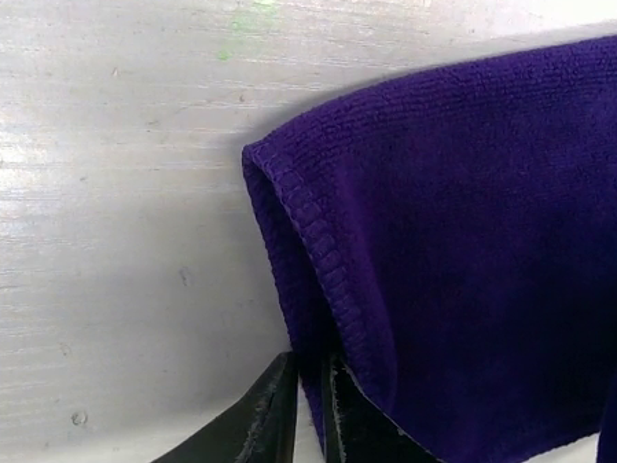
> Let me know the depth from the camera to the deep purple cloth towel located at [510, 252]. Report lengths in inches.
5.9 inches
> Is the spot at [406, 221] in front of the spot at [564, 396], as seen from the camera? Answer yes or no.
Yes
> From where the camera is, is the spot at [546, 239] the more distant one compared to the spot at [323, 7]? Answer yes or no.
Yes
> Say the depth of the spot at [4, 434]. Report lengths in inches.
5.2 inches
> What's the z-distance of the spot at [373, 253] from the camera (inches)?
5.2 inches
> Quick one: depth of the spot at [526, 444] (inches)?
6.9 inches
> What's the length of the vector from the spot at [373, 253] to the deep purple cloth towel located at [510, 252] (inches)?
1.7 inches
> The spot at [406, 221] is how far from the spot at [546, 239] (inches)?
1.9 inches
